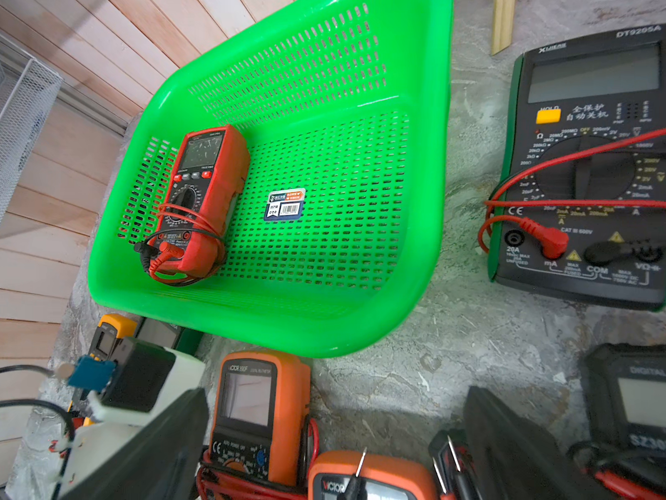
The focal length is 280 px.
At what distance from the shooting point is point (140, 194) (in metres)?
0.342

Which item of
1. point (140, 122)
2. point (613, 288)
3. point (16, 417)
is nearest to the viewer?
point (613, 288)

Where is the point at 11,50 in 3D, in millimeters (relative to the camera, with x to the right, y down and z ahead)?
(-593, -345, 520)

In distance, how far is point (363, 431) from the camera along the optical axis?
0.216m

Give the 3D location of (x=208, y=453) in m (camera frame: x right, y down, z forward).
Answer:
(-0.098, 0.150, 0.224)

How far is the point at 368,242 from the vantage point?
25.4 cm

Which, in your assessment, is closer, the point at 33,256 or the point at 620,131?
the point at 620,131

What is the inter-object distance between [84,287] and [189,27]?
49.0cm

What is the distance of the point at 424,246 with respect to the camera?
13.3cm

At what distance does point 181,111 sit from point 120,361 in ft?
1.061

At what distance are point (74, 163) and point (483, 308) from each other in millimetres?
854

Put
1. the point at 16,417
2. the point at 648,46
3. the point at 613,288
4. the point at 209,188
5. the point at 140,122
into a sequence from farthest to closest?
1. the point at 16,417
2. the point at 140,122
3. the point at 209,188
4. the point at 648,46
5. the point at 613,288

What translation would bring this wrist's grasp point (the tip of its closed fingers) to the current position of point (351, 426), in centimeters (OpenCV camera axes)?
(1.3, 8.0, 12.6)

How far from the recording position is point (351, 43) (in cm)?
25.2

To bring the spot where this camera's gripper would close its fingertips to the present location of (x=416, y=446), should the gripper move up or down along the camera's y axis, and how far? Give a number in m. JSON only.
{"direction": "down", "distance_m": 0.078}

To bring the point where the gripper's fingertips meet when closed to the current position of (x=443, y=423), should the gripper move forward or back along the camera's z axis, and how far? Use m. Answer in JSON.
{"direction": "forward", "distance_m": 0.095}

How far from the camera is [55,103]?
621 mm

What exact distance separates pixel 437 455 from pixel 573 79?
0.777 feet

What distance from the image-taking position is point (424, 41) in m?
0.168

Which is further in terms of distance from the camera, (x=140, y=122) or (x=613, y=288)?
(x=140, y=122)

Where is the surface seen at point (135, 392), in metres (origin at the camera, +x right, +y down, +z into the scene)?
(-0.105, 0.071, 0.152)

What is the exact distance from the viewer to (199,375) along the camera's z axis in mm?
175

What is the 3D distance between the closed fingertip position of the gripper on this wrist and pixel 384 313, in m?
0.050

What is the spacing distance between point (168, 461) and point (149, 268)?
254 mm

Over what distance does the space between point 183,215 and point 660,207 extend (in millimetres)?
378

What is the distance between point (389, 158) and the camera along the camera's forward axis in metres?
0.268

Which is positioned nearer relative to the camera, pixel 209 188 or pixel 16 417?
pixel 209 188
